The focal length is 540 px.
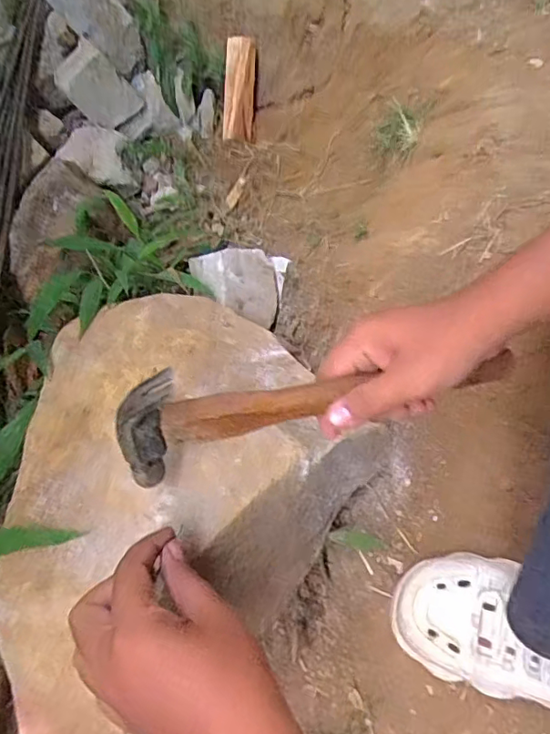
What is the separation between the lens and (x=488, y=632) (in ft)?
1.491

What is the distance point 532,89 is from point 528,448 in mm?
451

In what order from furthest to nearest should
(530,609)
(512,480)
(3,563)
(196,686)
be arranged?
(512,480) → (3,563) → (530,609) → (196,686)

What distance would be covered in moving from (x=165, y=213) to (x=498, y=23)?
0.558m

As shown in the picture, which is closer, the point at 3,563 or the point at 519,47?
the point at 3,563

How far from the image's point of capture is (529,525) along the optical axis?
54.3 centimetres

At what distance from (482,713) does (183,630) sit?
339 millimetres

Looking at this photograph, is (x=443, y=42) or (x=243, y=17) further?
(x=243, y=17)

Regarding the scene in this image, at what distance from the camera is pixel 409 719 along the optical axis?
0.480 metres

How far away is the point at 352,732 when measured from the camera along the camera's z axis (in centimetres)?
47.4

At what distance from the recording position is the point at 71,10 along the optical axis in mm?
788

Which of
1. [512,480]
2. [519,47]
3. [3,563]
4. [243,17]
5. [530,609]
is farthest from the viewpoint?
[243,17]

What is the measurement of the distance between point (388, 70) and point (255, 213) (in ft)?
0.921

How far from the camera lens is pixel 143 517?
405 millimetres

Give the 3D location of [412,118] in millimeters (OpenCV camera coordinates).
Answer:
(182, -327, 713)

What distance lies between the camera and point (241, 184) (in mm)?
776

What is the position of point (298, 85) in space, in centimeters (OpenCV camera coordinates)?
(3.5, -42.7, 81.9)

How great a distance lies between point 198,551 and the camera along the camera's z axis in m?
0.395

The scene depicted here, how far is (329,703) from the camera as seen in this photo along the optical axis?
488 mm

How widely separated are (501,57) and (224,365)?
0.585 metres

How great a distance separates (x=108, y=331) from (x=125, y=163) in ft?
1.233

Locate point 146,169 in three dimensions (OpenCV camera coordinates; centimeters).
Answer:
(-19.2, -29.3, 80.5)

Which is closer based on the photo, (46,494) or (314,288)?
(46,494)
